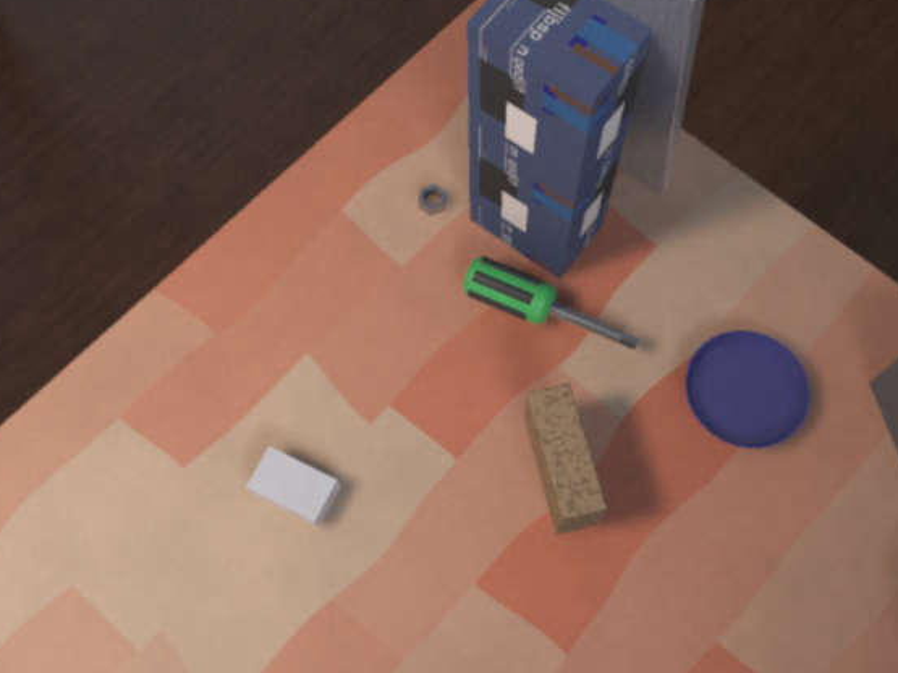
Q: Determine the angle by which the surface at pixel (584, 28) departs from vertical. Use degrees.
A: 90
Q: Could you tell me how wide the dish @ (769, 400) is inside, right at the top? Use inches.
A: 2.6
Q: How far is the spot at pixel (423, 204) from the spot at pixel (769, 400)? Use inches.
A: 9.1
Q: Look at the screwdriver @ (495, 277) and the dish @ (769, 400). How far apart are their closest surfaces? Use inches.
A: 1.2
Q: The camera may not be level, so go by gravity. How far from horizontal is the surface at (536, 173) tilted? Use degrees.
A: 90
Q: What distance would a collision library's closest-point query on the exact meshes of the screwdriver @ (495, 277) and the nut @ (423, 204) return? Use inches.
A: 1.7
